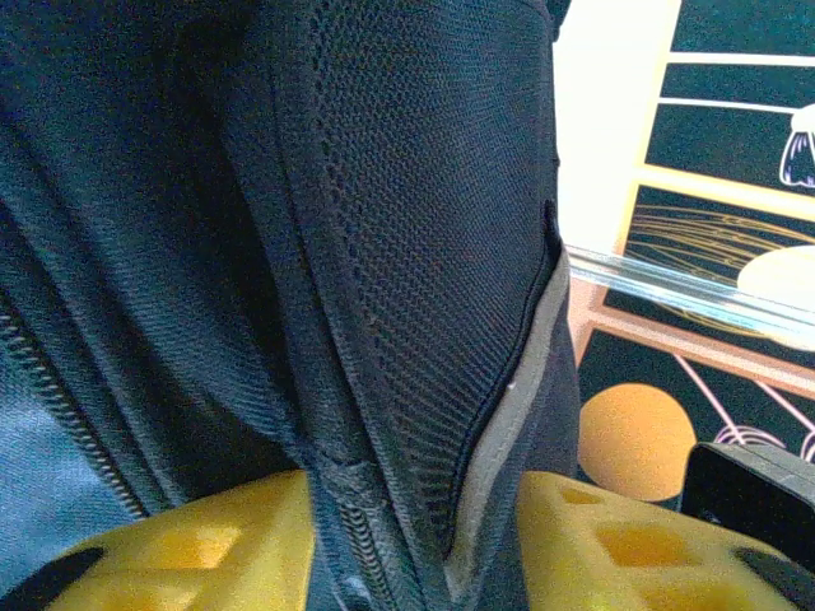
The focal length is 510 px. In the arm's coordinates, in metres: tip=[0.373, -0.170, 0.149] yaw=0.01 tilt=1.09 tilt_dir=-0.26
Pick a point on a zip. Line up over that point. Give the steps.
Zip: at (55, 400)
Going straight down, the gripper lands at: (412, 491)
Offset right in the picture ≈ -0.028 m
Offset up in the picture ≈ 0.031 m
Picture right, in the arm's axes = (cos(yaw), sin(yaw)) = (cos(0.01), sin(0.01)) = (1.000, 0.010)
Picture up, in the arm's axes = (-sin(yaw), cos(yaw)) = (-0.010, 1.000)
Move = offset right · picture right + offset up · picture up = -0.028 · (1.000, 0.010) + 0.031 · (-0.010, 1.000) = (-0.028, 0.031) m
New position = tip + move = (0.373, -0.170) + (-0.028, 0.031) = (0.345, -0.139) m
Distance to move = √((-0.028)² + 0.031²) = 0.042 m
Lined up already (within 0.02 m)? 0.042 ≥ 0.02, so no
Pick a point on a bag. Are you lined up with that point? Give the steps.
Bag: at (312, 185)
Going straight down, the gripper lands at: (412, 491)
Offset right in the picture ≈ 0.007 m (measured in the arm's xy plane; from this camera angle, the point appears left of the landing spot)
Offset up in the picture ≈ 0.055 m
Picture right, in the arm's axes = (cos(yaw), sin(yaw)) = (cos(0.01), sin(0.01)) = (1.000, 0.010)
Picture up, in the arm's axes = (-sin(yaw), cos(yaw)) = (-0.010, 1.000)
Move = offset right · picture right + offset up · picture up = 0.007 · (1.000, 0.010) + 0.055 · (-0.010, 1.000) = (0.006, 0.055) m
New position = tip + move = (0.373, -0.170) + (0.006, 0.055) = (0.379, -0.115) m
Distance to move = √(0.006² + 0.055²) = 0.055 m
Lined up (within 0.02 m)? 0.055 ≥ 0.02, so no
